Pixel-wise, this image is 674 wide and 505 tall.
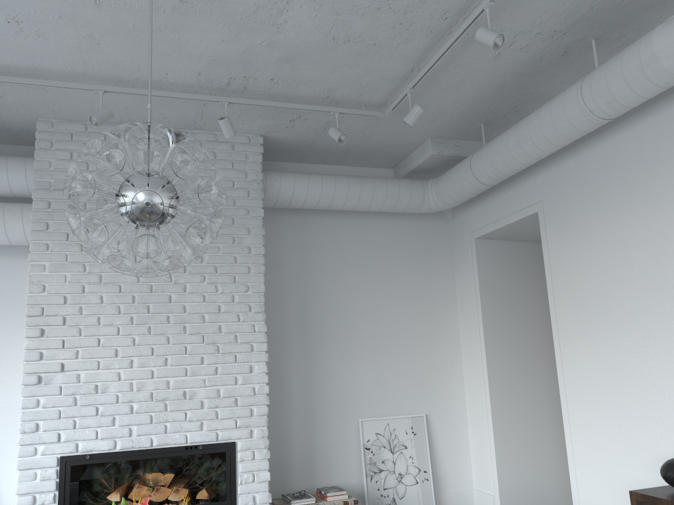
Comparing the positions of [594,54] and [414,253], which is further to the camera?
[414,253]

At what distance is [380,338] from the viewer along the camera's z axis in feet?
17.5

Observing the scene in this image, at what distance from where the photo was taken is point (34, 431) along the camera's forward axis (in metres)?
3.84

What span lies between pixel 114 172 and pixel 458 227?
426cm

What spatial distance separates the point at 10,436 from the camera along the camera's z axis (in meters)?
4.31

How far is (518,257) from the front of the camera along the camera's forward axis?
5501mm

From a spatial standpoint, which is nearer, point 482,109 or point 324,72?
point 324,72

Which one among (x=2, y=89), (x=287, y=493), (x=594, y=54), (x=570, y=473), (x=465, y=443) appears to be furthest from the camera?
(x=465, y=443)

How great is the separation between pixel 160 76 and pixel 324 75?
106cm

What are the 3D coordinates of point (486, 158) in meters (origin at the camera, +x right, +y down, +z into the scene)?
(1.13, -0.71, 4.41)

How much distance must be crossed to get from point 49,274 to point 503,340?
3769 mm

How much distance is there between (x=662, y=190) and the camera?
11.2 feet

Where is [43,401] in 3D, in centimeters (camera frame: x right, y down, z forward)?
(-196, 99, 389)

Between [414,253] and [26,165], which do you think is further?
[414,253]

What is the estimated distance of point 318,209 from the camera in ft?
16.7

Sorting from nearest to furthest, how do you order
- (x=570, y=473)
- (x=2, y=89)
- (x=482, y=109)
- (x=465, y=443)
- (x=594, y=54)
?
(x=594, y=54) < (x=2, y=89) < (x=570, y=473) < (x=482, y=109) < (x=465, y=443)

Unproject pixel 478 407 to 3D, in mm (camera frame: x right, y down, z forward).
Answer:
(1277, 1402, 5279)

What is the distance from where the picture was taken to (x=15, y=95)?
3906 millimetres

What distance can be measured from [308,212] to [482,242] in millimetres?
1641

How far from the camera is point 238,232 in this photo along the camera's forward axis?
453 cm

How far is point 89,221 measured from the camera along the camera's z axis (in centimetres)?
188

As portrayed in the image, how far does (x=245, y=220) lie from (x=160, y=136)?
2633mm

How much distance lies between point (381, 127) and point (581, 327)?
2142 mm
